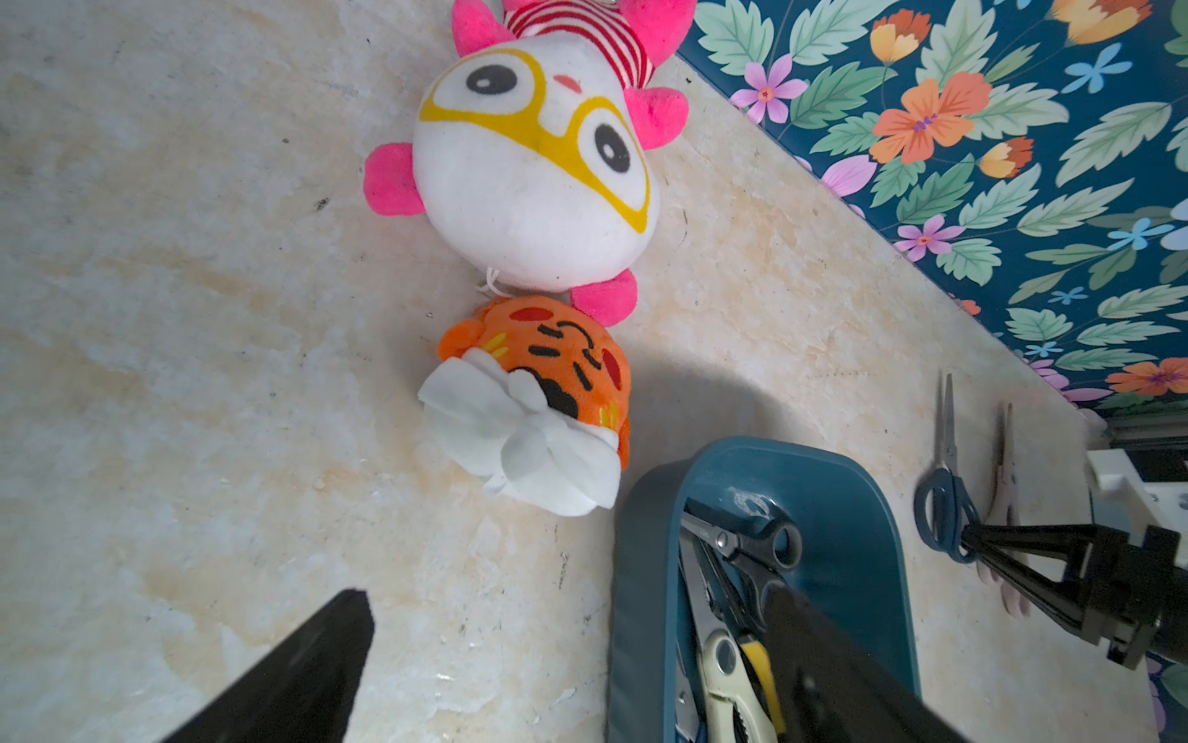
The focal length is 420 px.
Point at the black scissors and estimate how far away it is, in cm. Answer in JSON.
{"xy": [955, 512], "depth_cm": 36.8}
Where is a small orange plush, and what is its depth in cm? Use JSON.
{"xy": [538, 336], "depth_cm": 18.2}
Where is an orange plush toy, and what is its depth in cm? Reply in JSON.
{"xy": [526, 393], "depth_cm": 16.1}
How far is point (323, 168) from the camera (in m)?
0.21
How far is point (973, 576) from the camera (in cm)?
37.9
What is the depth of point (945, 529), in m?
0.36
